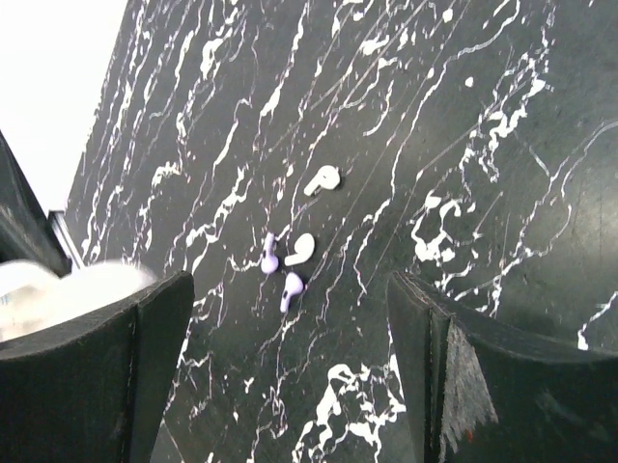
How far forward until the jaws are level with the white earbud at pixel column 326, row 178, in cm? 13cm
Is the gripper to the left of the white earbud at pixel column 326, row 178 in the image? yep
